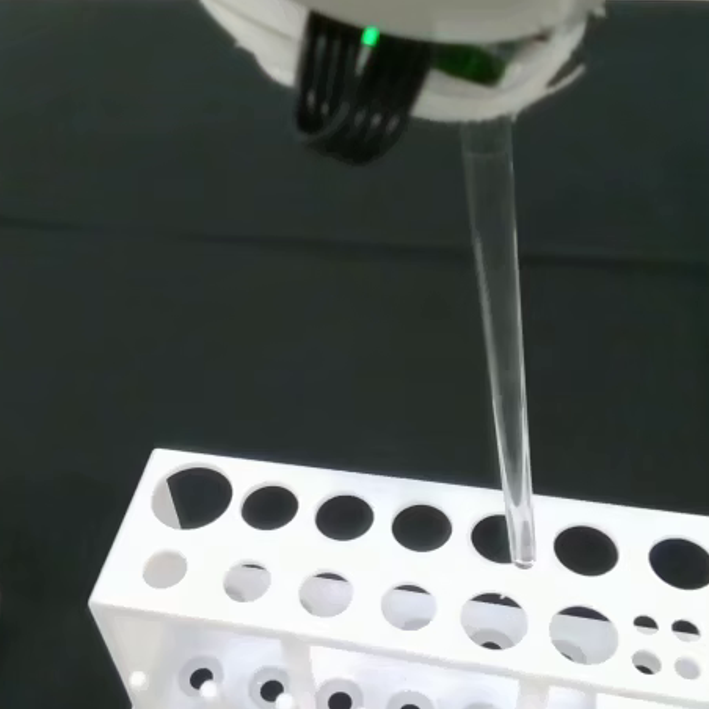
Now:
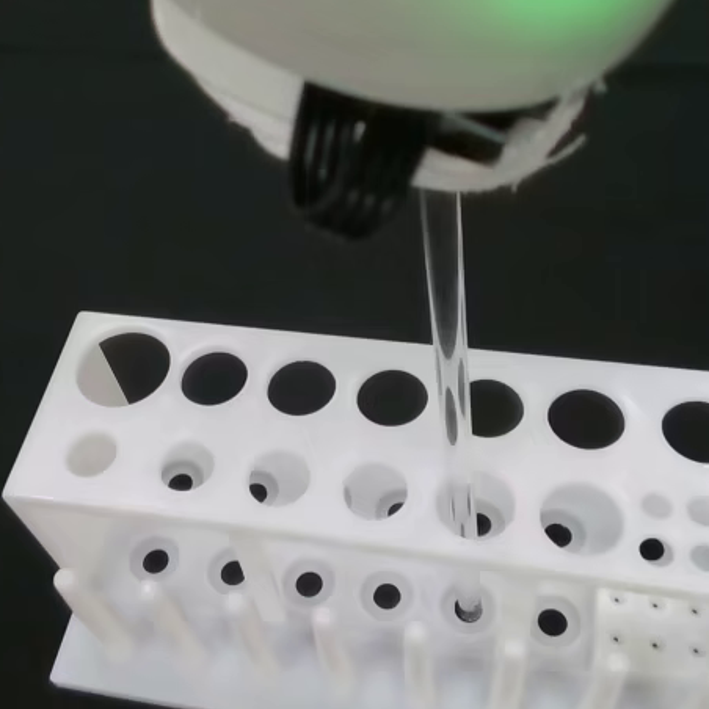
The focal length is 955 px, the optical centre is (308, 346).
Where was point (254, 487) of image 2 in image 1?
[303, 601]
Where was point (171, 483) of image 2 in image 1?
[233, 597]
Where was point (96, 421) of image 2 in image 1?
[169, 541]
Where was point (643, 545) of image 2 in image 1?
[636, 657]
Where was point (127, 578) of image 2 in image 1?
[177, 693]
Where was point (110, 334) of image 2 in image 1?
[181, 469]
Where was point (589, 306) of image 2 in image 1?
[584, 462]
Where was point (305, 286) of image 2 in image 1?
[334, 436]
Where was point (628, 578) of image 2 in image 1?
[623, 685]
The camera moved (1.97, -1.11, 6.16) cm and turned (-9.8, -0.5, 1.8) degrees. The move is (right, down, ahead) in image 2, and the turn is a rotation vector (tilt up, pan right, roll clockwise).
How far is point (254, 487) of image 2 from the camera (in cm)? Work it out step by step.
Match in image 1: (303, 601)
Lens distortion: small
Corrected for the turn = (303, 601) rotated by (9.8, 0.5, -1.8) degrees = (317, 432)
Disparity in x = 317 − 254 = 63 px
Pixels from centre = 317 − 308 = 9 px
Depth = (focal length × move right − pixels from centre × move ahead) ÷ disparity = (955 × 1.97 − 9 × 6.16) ÷ 63 = (1881.35 − 55.44) ÷ 63 = 1825.91 ÷ 63 = 29.0 cm
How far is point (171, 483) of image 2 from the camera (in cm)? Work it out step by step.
Match in image 1: (233, 597)
Lens distortion: small
Corrected for the turn = (233, 597) rotated by (9.8, 0.5, -1.8) degrees = (249, 430)
Disparity in x = 249 − 171 = 78 px
Pixels from centre = 249 − 308 = -59 px
Depth = (focal length × move right − pixels from centre × move ahead) ÷ disparity = (955 × 1.97 − (-59) × 6.16) ÷ 78 = (1881.35 − (-363.44)) ÷ 78 = 2244.79 ÷ 78 = 28.8 cm
